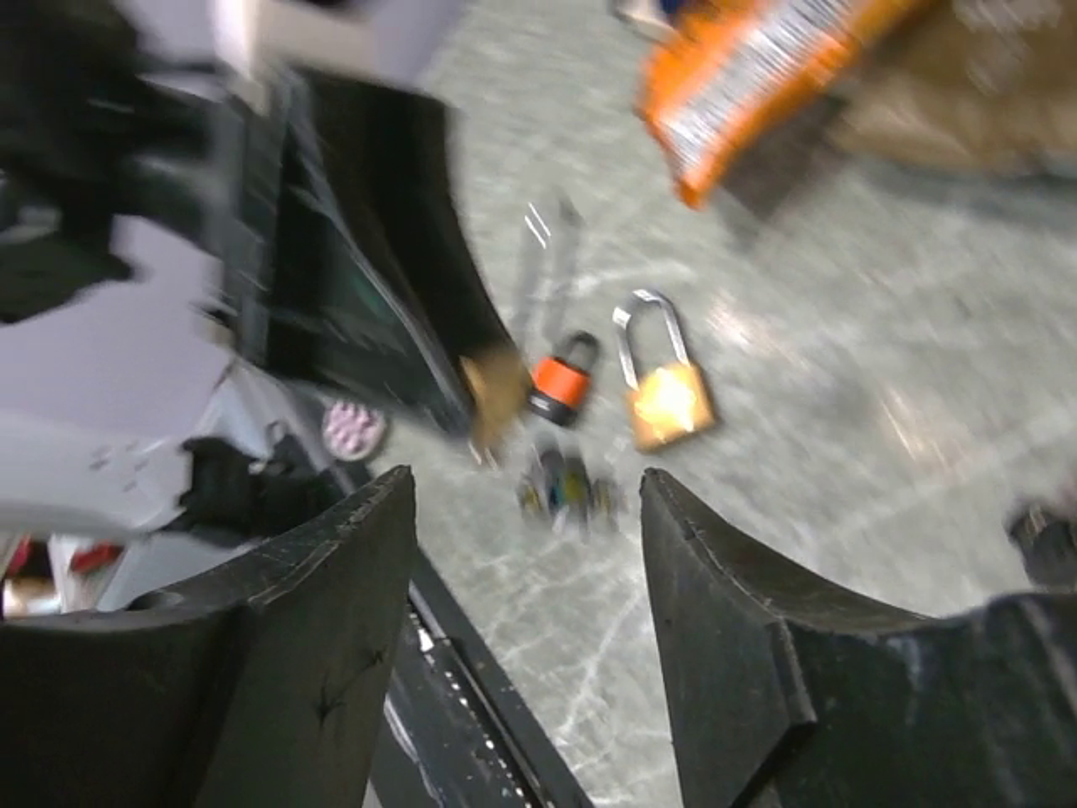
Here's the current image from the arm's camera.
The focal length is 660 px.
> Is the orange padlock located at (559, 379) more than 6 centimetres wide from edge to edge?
no
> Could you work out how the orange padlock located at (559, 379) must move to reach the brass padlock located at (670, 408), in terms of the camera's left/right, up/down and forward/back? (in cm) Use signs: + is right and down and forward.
(7.2, 2.1, -5.9)
